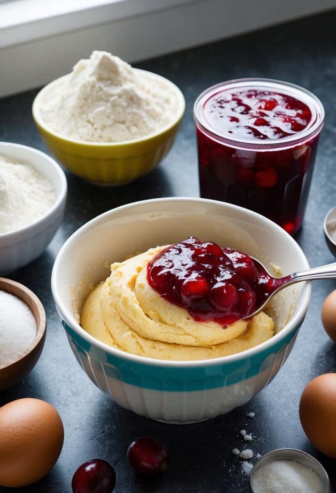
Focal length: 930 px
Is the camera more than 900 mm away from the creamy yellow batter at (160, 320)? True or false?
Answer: False.
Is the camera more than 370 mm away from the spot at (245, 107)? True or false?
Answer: True.
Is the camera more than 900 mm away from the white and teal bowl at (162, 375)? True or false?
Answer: False.
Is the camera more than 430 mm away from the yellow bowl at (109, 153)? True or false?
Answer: True.
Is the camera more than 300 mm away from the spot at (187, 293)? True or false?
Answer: True.
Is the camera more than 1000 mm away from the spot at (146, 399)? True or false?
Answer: False.
